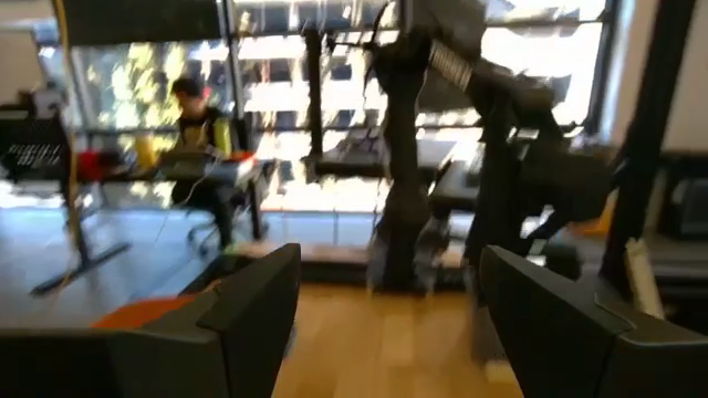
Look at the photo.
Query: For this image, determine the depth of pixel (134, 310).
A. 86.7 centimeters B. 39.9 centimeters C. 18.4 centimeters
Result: B
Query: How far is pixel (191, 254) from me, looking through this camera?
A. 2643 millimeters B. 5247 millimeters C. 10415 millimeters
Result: A
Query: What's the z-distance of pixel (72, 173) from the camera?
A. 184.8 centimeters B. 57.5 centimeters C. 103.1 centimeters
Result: A
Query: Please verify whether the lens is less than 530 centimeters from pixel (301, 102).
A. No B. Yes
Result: B
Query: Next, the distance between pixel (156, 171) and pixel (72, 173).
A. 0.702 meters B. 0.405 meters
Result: B
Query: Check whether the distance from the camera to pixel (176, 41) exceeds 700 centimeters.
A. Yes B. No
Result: B
